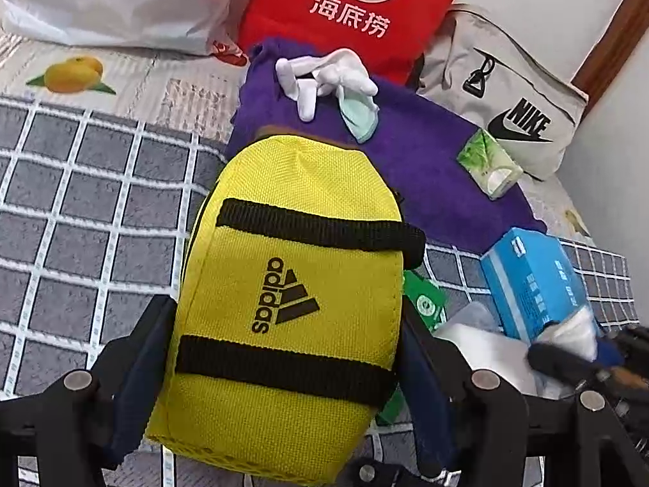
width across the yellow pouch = 2.5 inches
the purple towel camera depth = 17.8 inches
